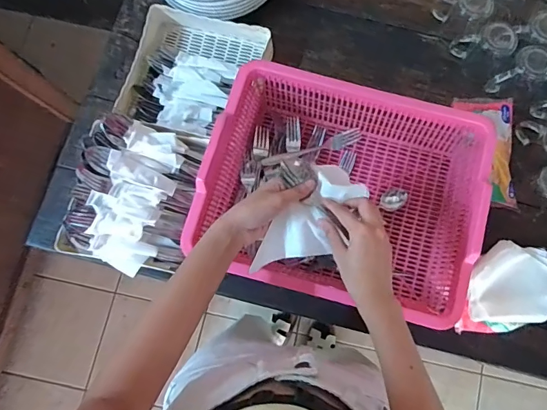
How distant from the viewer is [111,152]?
63.1 centimetres

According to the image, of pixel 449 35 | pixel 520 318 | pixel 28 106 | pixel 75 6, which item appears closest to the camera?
pixel 520 318

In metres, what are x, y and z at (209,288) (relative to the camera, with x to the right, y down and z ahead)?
(-0.068, 0.092, 0.470)

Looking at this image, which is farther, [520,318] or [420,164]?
[420,164]

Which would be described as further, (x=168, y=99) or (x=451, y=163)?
(x=168, y=99)

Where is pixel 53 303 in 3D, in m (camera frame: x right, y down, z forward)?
(-0.643, 0.293, 1.333)

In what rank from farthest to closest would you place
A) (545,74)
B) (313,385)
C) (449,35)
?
(449,35), (545,74), (313,385)

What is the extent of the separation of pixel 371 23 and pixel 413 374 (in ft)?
1.99

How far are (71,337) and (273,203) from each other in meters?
1.15

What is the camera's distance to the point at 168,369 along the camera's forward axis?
0.44 metres

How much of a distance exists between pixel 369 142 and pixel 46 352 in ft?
3.91

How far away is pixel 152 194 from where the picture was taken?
2.110 ft

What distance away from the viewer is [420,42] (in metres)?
0.72

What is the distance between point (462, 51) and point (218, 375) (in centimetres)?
65.0

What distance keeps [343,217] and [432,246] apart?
0.790ft

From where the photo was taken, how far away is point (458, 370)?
3.930ft

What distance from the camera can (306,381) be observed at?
422 millimetres

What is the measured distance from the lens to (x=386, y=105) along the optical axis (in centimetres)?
67.1

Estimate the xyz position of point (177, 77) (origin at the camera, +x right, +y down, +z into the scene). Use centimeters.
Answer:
(-15.8, -21.8, 73.1)

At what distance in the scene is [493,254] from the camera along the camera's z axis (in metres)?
0.57

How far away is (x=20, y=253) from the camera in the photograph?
1.19 m

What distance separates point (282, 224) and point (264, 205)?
0.151ft

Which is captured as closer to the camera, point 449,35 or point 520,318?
point 520,318
